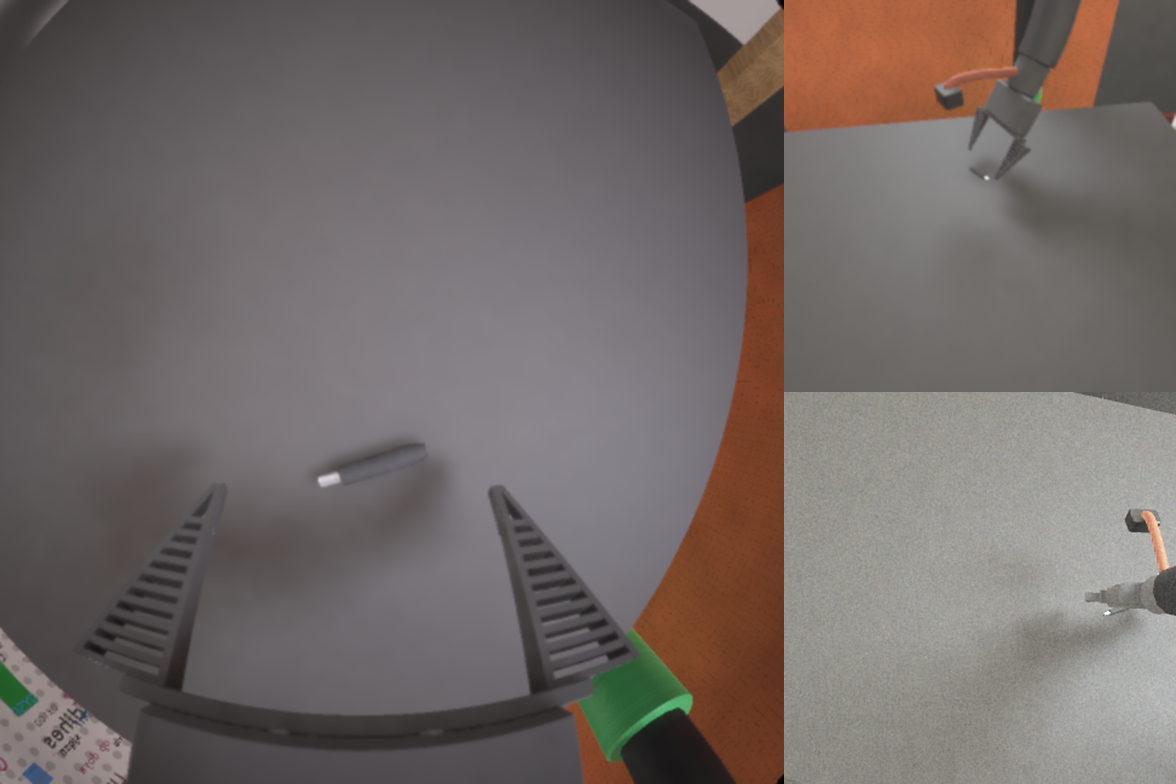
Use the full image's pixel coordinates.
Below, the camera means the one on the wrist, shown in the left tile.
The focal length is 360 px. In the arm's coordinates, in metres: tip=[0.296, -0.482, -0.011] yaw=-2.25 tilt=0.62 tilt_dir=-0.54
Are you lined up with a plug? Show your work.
Plug: at (375, 464)
Spot straight below the gripper: (362, 476)
Offset right in the picture ~ 0.005 m
Offset up in the picture ~ 0.007 m
Picture right, in the arm's axes = (cos(yaw), sin(yaw)) = (cos(-2.25), sin(-2.25)) = (-0.628, -0.778)
Picture up, in the arm's axes = (-sin(yaw), cos(yaw)) = (0.778, -0.628)
Move = offset right * picture right + offset up * picture up = 0.005 * (-0.628, -0.778) + 0.007 * (0.778, -0.628) = (0.002, -0.008) m
Target = tip + move = (0.296, -0.482) + (0.002, -0.008) = (0.298, -0.490) m
Length of the move = sqrt(0.002**2 + (-0.008)**2) = 0.008 m
Lined up (within 0.02 m)? 0.008 < 0.02, so yes
